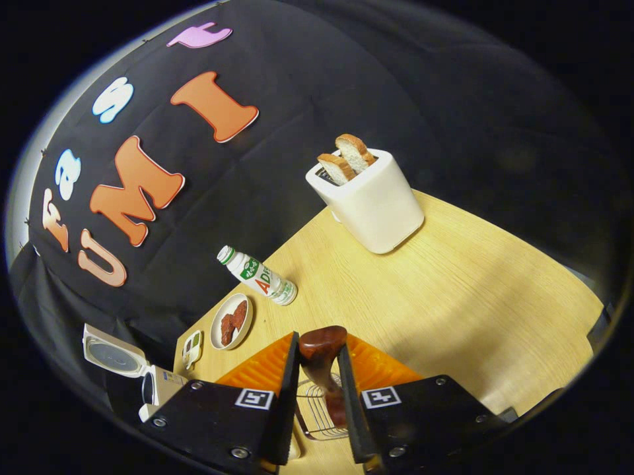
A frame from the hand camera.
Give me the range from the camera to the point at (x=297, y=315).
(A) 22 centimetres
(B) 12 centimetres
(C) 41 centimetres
C
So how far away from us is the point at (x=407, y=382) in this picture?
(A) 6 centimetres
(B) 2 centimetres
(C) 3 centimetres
A
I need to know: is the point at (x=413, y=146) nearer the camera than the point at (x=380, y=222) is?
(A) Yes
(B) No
B
